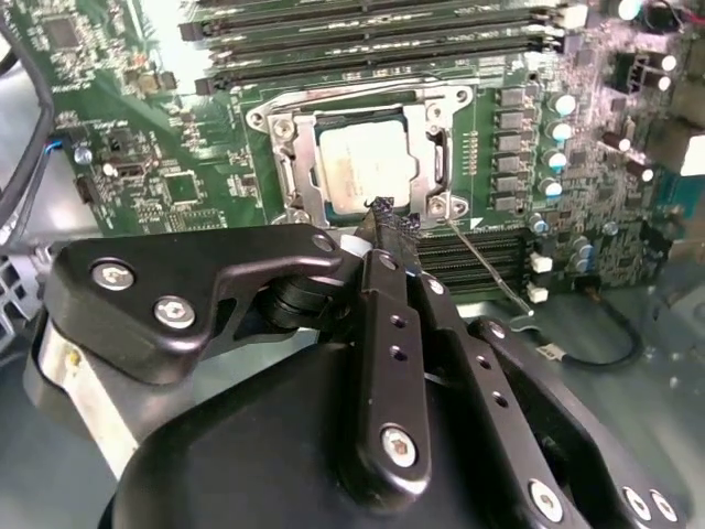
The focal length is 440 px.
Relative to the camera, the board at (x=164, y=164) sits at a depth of 21.3 centimeters.
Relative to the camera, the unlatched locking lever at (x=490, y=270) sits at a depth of 24.1 centimeters.
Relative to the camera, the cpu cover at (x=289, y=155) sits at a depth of 20.6 centimeters.
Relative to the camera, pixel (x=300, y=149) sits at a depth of 20.2 centimeters.
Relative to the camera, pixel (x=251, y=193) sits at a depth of 22.1 centimeters.
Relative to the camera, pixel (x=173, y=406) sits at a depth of 6.9 centimeters.
